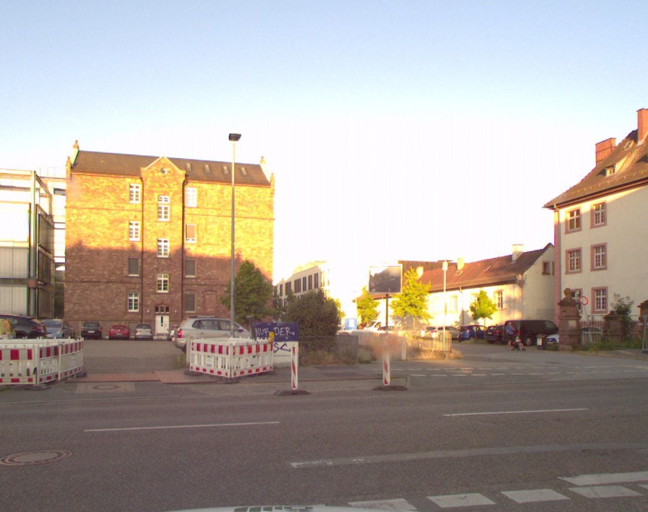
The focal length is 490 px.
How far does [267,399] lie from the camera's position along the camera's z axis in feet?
32.9

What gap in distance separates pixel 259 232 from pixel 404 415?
4892cm

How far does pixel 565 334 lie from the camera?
30.5m

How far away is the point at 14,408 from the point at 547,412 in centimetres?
978

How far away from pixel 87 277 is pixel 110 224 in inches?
233

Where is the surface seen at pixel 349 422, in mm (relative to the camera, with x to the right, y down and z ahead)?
(340, 2497, 7304)

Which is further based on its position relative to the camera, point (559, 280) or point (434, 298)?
point (434, 298)

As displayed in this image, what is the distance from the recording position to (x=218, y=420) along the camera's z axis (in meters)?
7.39

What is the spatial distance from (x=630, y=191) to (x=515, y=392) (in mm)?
33607

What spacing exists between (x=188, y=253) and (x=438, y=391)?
44901mm

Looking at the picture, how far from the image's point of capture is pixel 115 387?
447 inches

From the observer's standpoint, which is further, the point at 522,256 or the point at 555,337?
the point at 522,256

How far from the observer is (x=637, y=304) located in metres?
37.9

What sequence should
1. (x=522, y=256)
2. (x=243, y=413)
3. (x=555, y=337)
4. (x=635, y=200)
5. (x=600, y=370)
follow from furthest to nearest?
1. (x=522, y=256)
2. (x=635, y=200)
3. (x=555, y=337)
4. (x=600, y=370)
5. (x=243, y=413)

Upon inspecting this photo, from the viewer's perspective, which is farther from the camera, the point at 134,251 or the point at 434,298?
the point at 434,298

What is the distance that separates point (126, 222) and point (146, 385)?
142 feet

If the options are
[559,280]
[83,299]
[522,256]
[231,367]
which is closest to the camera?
[231,367]

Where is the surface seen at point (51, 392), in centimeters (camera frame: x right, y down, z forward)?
(-633, 308, 1039)

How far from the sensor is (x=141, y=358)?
59.1 feet

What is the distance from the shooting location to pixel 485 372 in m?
16.5

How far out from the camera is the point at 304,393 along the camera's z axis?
11.3m

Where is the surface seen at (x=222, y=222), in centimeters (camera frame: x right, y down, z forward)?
(-1172, -361, 5455)

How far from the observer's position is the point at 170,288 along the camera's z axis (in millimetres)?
51046
